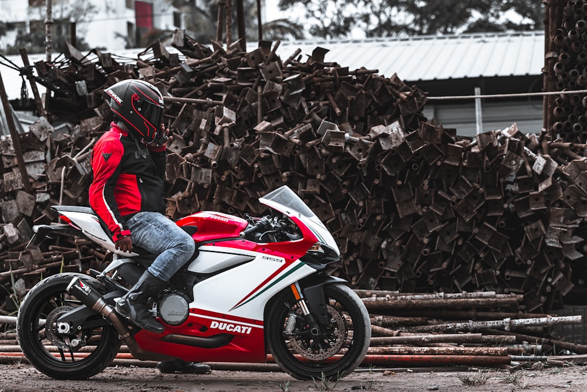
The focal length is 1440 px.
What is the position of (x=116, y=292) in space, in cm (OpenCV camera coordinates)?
(-131, 71, 1060)

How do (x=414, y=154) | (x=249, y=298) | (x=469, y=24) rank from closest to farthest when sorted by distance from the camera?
1. (x=249, y=298)
2. (x=414, y=154)
3. (x=469, y=24)

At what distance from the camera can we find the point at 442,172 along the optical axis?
1509cm

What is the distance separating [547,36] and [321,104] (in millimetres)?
3357

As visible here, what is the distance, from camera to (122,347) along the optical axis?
12.4m

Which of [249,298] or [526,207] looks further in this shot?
[526,207]

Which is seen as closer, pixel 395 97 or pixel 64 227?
pixel 64 227

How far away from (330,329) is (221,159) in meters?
5.44

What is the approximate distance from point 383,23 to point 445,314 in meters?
62.2

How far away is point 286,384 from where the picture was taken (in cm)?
995

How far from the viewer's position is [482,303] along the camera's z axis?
46.0ft

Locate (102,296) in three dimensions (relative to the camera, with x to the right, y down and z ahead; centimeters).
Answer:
(-140, 73, 1049)

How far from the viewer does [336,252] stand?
10336 millimetres

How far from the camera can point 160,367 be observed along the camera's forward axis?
36.7 ft

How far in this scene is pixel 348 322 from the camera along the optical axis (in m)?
12.8

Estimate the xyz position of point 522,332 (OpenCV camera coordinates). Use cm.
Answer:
(226, 135, 1421)

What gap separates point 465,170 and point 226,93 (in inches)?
138

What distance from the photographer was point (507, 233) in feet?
51.0

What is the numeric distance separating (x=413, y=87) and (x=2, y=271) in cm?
520

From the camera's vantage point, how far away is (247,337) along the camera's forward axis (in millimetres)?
10242

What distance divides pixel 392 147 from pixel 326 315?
4945 mm

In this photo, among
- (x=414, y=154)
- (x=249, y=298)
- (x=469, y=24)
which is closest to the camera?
(x=249, y=298)
